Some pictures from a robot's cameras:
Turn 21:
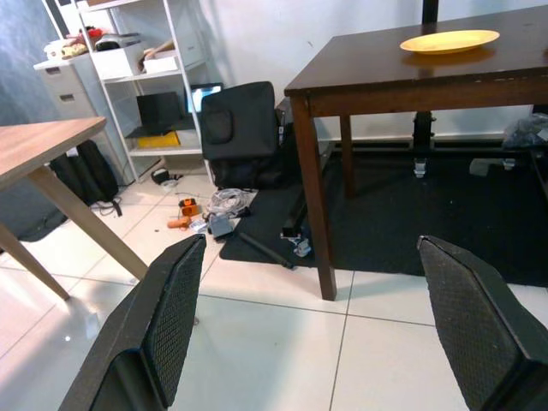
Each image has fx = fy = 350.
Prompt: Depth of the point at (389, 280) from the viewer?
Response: From the viewpoint of this photo, the point at (389, 280) is 42.7 in away.

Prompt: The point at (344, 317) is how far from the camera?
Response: In camera coordinates, the point at (344, 317) has a depth of 39.4 in.

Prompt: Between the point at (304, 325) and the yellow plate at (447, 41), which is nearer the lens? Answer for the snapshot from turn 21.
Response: Of the point at (304, 325) and the yellow plate at (447, 41), the one nearer the lens is the yellow plate at (447, 41).

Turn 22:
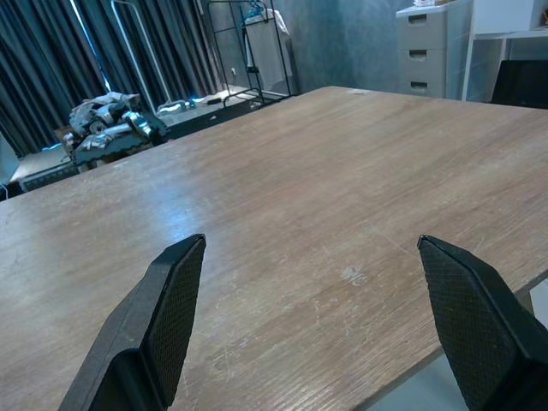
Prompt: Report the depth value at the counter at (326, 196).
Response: The photo places the counter at (326, 196) at a depth of 15.2 in.

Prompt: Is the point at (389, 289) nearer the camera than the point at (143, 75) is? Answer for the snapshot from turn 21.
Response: Yes

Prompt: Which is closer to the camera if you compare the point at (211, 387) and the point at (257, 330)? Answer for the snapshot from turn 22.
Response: Of the point at (211, 387) and the point at (257, 330), the camera is closer to the point at (211, 387).

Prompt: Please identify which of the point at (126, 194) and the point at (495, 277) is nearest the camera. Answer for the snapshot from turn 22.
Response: In the comparison between the point at (126, 194) and the point at (495, 277), the closer to the camera is the point at (495, 277).

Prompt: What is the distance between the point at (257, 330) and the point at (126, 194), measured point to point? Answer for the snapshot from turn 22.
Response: The estimated distance from the point at (126, 194) to the point at (257, 330) is 15.0 in.

